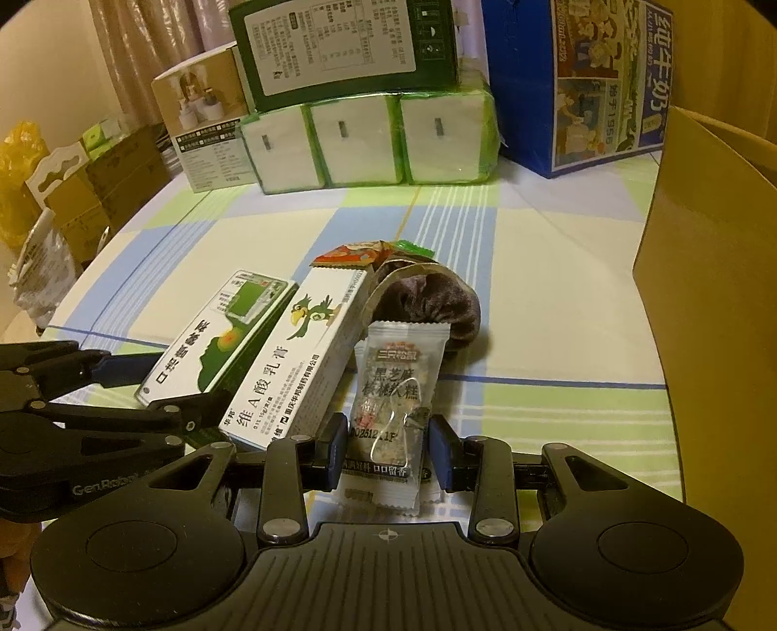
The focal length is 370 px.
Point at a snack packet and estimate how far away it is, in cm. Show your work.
Position in the image: (403, 353)
Edge pixels: (380, 505), (407, 323)
Apparent size = √((407 − 380)² + (505 − 323)²) = 184 px
Actual size ≈ 7.4 cm
Depth = focal length × actual size ÷ apparent size = 370 × 7.4 ÷ 184 = 14.9 cm
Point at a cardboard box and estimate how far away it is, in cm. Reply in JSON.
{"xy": [287, 390], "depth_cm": 17.2}
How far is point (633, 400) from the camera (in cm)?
16.4
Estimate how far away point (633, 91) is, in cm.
27.7
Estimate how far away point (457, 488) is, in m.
0.098
